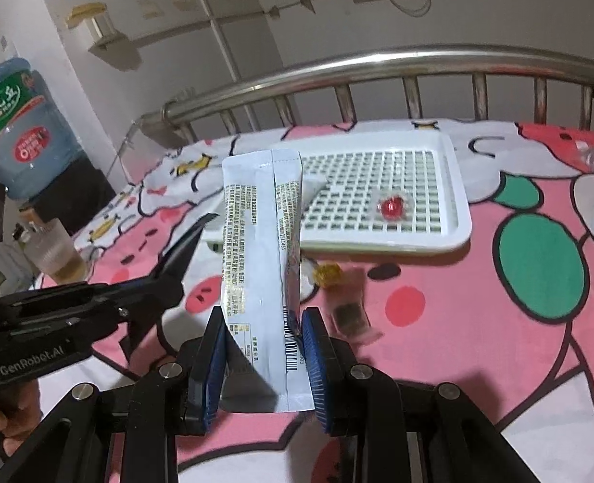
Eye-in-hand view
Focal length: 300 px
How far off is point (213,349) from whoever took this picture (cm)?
8.8 cm

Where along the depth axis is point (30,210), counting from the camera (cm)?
52.1 cm

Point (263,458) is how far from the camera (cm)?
16.9 cm

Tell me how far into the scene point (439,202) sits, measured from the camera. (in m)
0.308 m

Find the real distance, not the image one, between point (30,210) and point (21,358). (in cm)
73.1 cm

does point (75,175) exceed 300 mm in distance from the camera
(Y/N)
Y

